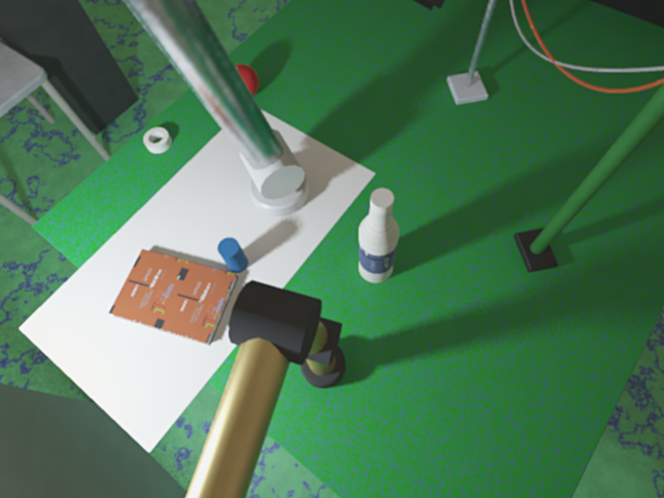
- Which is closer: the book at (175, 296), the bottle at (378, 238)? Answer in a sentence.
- Of the book at (175, 296) and the bottle at (378, 238), the one in front from the camera's view is the bottle.
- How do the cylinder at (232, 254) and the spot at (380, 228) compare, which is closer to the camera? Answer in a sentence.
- Weighing the cylinder at (232, 254) against the spot at (380, 228) for camera distance, the nearer is the spot at (380, 228).
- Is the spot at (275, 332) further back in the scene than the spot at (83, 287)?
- no
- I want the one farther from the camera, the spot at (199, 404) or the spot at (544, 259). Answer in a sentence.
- Comparing the spot at (199, 404) with the spot at (544, 259), the object at greater depth is the spot at (199, 404).
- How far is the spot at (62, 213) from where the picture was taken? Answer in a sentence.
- In this image, the depth of the spot at (62, 213) is roughly 34 inches.
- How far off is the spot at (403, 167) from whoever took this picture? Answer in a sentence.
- The z-distance from the camera to the spot at (403, 167) is 34 inches.
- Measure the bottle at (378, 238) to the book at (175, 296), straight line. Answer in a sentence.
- The distance from the bottle at (378, 238) to the book at (175, 296) is 15 inches.
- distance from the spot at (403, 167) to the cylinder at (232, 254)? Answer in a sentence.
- A string stretched from the spot at (403, 167) to the cylinder at (232, 254) would measure 15 inches.
